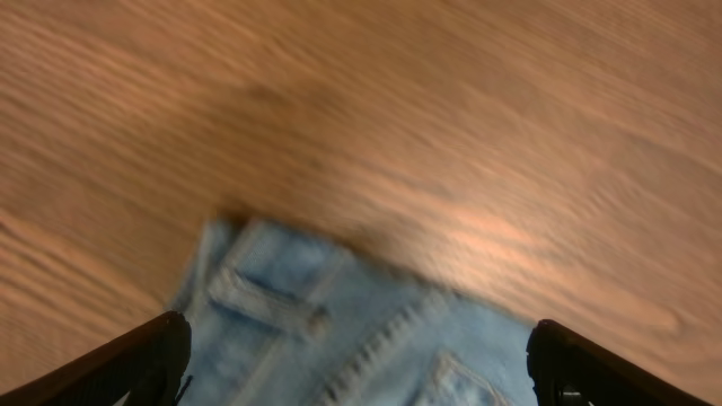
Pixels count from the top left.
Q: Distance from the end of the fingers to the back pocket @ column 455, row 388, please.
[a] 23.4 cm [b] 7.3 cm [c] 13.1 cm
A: c
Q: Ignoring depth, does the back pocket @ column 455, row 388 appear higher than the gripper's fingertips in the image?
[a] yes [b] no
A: b
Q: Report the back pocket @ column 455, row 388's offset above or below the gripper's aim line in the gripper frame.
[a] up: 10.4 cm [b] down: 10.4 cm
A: b
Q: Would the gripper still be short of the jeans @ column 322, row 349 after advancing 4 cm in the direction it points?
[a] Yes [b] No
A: a
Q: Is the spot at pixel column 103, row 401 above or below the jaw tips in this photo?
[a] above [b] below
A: b
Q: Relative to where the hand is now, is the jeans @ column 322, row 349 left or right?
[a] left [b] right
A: a
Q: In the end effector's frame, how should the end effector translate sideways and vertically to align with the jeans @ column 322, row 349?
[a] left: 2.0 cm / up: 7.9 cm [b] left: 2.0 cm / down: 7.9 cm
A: b
